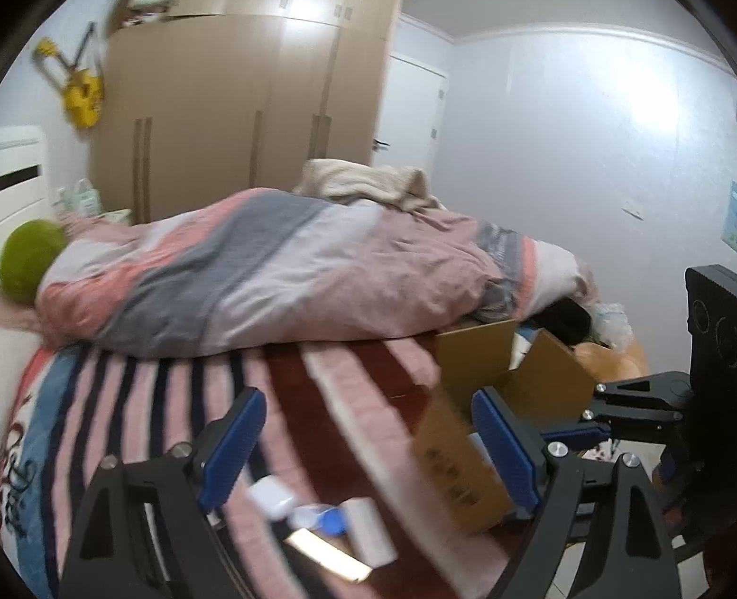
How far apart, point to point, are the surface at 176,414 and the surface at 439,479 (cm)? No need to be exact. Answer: around 36 centimetres
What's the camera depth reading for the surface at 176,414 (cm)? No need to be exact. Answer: around 32 centimetres
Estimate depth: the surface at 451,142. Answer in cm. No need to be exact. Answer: around 258 centimetres
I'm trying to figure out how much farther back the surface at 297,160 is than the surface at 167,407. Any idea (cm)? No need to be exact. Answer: around 150 centimetres
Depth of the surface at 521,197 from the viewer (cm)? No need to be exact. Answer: around 203 centimetres
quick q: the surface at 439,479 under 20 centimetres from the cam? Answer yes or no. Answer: no
